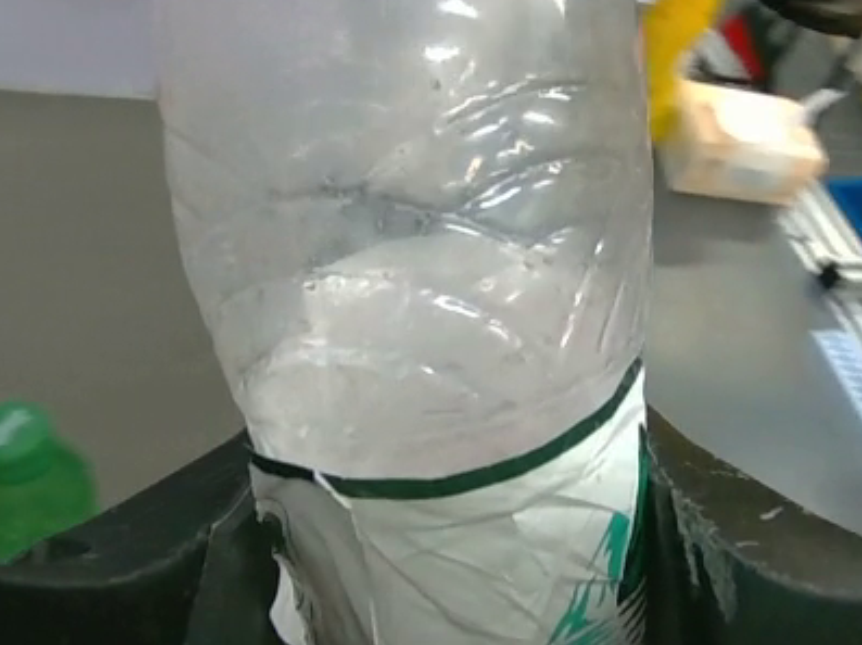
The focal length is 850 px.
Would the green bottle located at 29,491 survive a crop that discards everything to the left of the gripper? no
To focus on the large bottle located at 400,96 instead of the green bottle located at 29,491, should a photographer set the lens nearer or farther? nearer
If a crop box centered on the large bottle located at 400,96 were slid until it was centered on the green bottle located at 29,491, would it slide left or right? left
